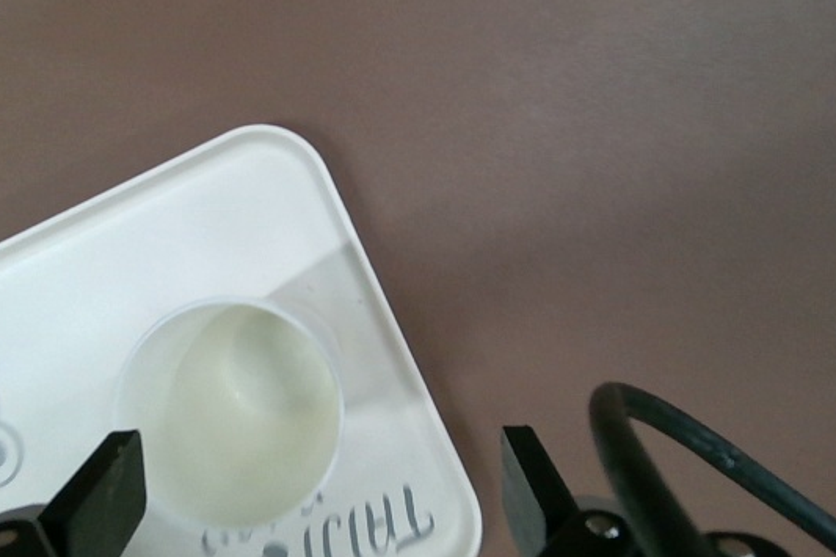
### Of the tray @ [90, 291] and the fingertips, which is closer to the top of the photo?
The tray @ [90, 291] is nearer the top of the photo than the fingertips.

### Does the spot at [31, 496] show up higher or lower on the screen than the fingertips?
In the shot, the spot at [31, 496] appears lower than the fingertips.

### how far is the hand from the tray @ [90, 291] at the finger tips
My estimate: 17.3 centimetres.

